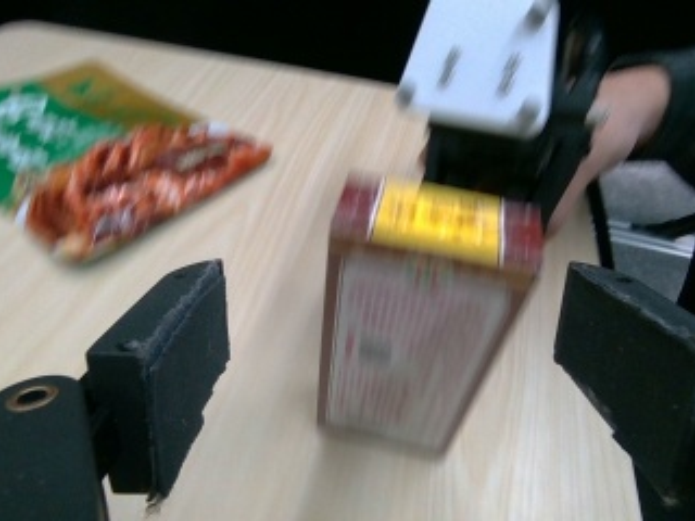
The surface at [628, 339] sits 7.7cm from the camera.
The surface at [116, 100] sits 40.2cm from the camera.
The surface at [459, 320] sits 13.7cm from the camera.
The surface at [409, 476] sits 20.2cm from the camera.
